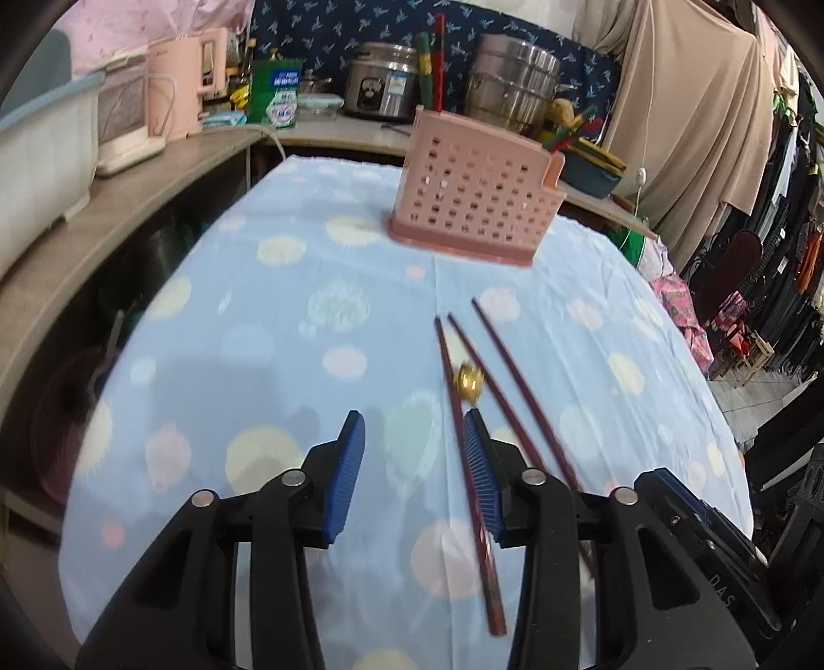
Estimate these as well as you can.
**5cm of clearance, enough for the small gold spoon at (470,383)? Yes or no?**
yes

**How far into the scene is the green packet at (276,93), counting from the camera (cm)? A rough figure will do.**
Estimated at 50cm.

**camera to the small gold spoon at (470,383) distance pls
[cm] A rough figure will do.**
Depth: 21cm.

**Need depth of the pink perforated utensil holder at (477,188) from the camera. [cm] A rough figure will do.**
29cm from the camera.

